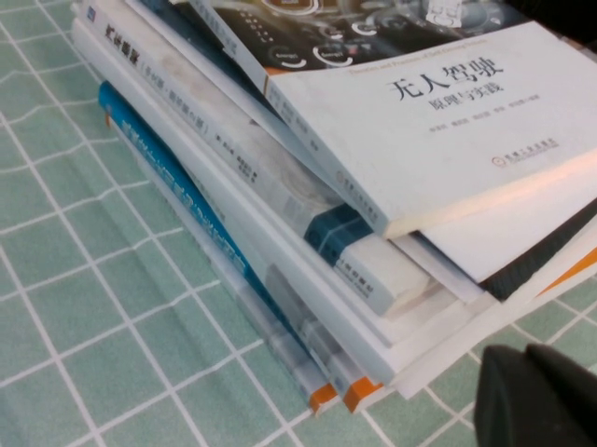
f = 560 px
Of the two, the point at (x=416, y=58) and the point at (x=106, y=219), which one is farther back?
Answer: The point at (x=106, y=219).
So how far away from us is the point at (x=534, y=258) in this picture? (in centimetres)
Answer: Around 22.7 cm.
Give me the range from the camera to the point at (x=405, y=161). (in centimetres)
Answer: Around 23.0 cm.
